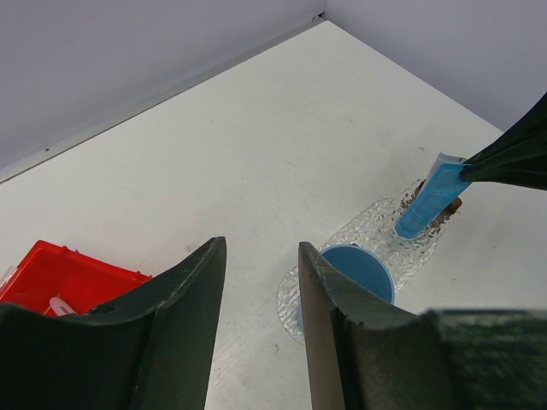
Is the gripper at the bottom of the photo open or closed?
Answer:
It is open.
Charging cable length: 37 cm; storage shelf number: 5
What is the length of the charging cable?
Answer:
37 cm
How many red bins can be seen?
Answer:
There is one red bin.
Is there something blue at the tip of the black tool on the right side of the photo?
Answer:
Yes, there is.
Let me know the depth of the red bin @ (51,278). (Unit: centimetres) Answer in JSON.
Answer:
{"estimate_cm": 39.0}
